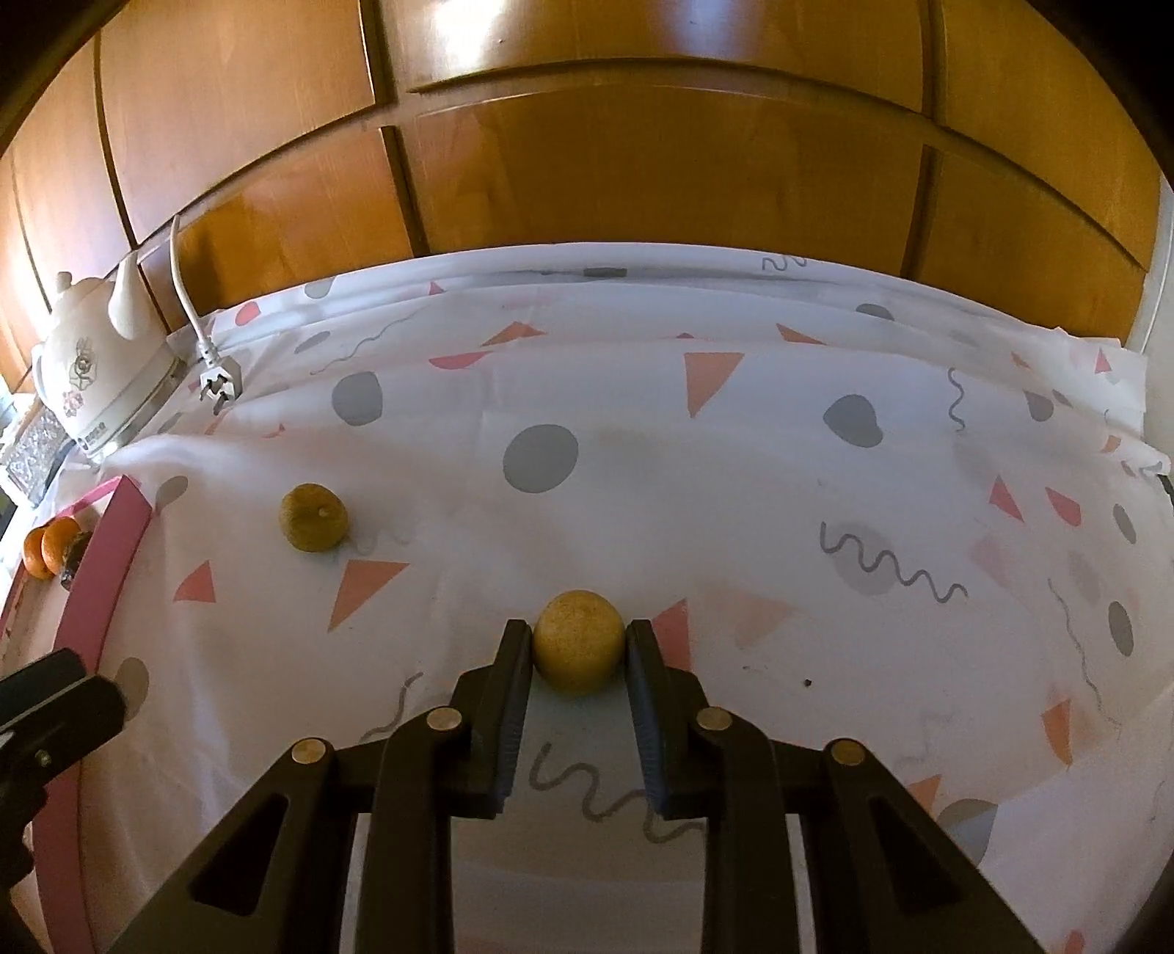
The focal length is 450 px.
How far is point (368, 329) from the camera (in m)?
0.266
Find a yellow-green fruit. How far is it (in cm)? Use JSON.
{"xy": [580, 627], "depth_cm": 11.2}
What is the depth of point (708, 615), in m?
0.131
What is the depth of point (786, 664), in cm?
11.7
